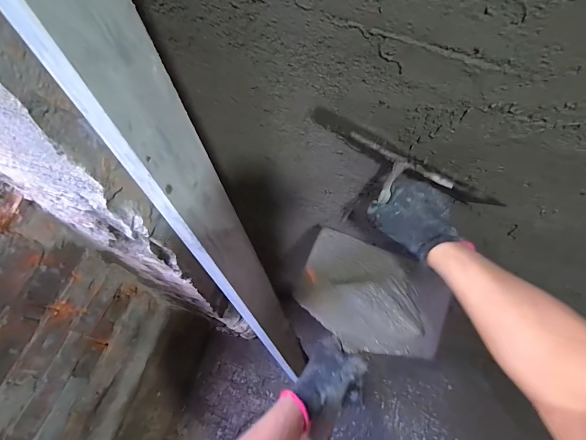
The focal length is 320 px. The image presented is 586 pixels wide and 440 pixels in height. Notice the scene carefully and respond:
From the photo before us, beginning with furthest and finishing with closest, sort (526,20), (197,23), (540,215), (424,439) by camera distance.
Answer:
(424,439) → (540,215) → (197,23) → (526,20)

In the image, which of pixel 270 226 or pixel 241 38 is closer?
pixel 241 38

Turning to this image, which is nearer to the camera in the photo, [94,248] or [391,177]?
[391,177]

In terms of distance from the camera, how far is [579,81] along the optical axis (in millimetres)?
332

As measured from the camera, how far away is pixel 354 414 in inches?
47.28

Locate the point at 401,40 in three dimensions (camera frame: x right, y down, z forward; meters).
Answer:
(0.119, -0.197, 0.349)

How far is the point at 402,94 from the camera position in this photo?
0.41 meters

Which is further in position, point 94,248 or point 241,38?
point 94,248

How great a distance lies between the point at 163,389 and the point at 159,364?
9.3cm

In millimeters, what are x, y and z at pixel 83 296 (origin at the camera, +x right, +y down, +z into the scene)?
(-538, 196, 820)

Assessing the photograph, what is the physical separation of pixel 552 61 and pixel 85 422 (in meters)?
1.30

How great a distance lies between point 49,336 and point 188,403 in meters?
0.65

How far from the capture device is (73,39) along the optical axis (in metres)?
0.20

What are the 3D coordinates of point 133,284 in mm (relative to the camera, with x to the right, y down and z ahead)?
(-507, 207, 1015)

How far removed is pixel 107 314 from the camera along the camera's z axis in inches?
36.83

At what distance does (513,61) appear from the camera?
0.34m

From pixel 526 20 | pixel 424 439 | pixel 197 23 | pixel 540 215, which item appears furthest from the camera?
pixel 424 439

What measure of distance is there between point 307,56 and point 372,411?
126.6 cm

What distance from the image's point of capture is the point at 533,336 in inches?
11.65

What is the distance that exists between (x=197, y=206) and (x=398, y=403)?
49.03 inches

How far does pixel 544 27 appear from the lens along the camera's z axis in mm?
303

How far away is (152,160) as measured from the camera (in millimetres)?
274

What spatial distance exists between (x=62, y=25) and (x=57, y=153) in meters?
0.27
